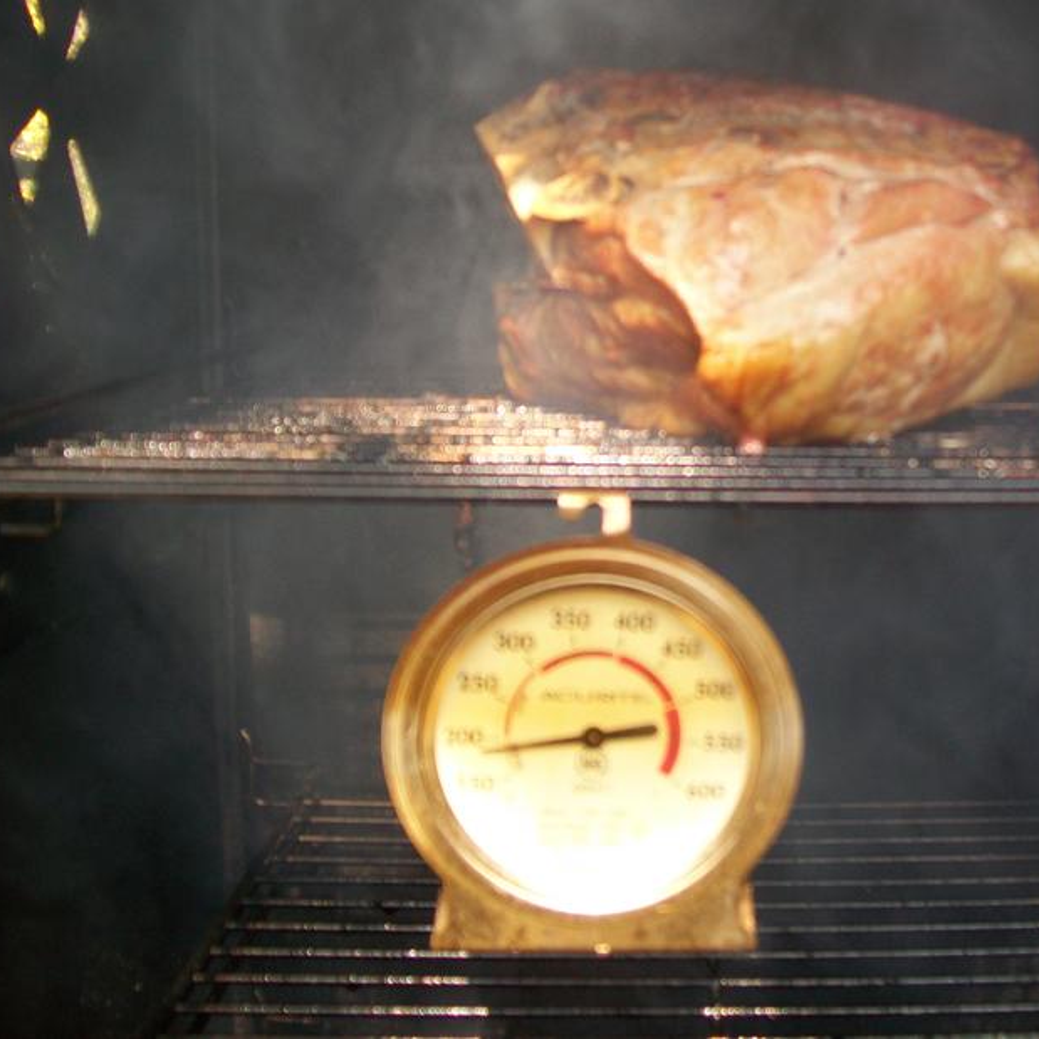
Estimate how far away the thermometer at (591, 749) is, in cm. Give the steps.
Opposite edges: (583, 491), (583, 954)
Actual size ≈ 10.4 cm
Size in pixels = 954 - 491 = 463 px
Focal length ≈ 1570 px
Distance from the camera = focal length · actual size / size in pixels = 1570 · 10.4 / 463 = 35.3 cm
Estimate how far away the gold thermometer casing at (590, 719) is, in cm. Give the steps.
Opposite edges: (379, 743), (804, 743)
Actual size ≈ 9.6 cm
Size in pixels = 804 - 379 = 425 px
Distance from the camera = focal length · actual size / size in pixels = 1570 · 9.6 / 425 = 35.5 cm
